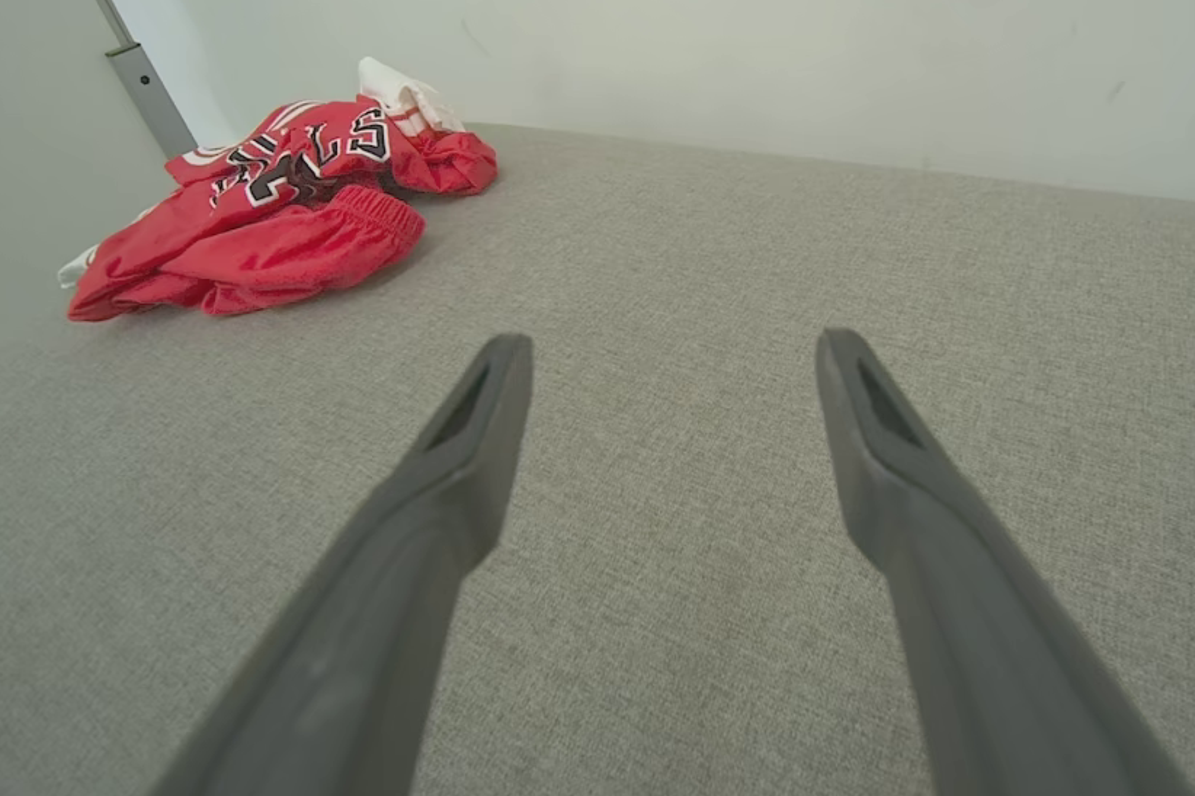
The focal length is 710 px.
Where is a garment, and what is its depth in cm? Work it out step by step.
Position in the image: (281, 225)
Edges: (74, 319), (457, 121)
Apparent size = sqrt((457 - 74)^2 + (319 - 121)^2) = 431 px
True size: about 22.9 cm
Depth = focal length * true size / apparent size = 710 * 22.9 / 431 = 37.7 cm
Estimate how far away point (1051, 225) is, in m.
0.328
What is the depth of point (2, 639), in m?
0.234
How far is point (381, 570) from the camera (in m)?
0.069
